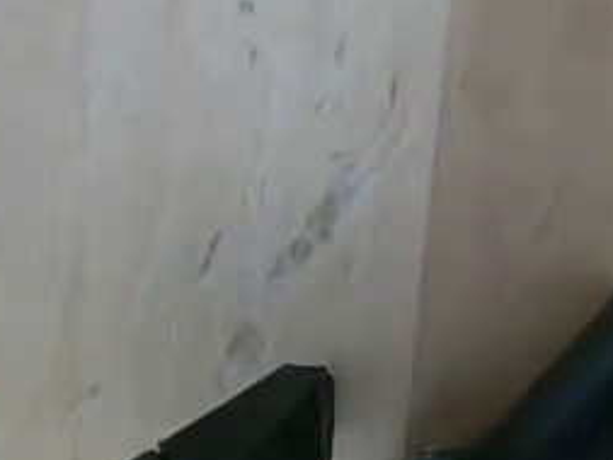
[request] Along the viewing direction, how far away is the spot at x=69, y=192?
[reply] 4.4 inches
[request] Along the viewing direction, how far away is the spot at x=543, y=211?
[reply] 3.9 inches
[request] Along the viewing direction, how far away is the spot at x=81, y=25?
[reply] 4.2 inches
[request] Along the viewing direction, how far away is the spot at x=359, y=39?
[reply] 3.9 inches
